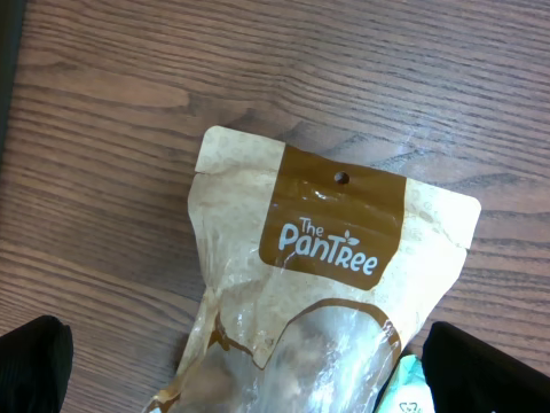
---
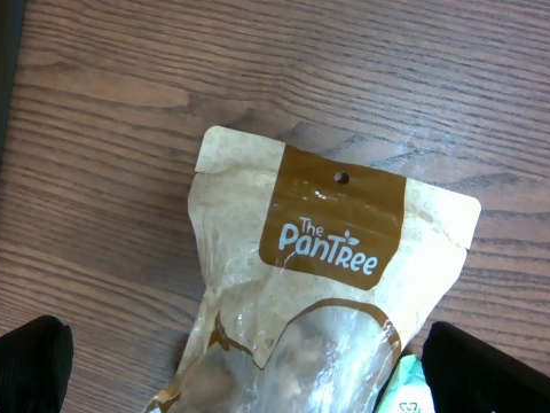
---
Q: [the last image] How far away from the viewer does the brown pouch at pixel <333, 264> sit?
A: 18.6 cm.
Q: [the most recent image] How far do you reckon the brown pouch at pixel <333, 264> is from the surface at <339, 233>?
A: 1.5 cm.
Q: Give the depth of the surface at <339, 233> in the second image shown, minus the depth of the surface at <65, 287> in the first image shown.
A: -4.7 cm.
